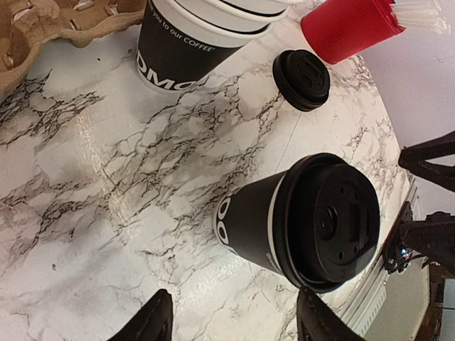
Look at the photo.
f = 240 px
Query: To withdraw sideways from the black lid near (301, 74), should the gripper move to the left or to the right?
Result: left
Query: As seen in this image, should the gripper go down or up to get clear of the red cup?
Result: down
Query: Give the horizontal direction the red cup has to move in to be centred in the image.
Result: left
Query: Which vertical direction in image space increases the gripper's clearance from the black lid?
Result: down
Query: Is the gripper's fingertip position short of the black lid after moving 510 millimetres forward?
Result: no
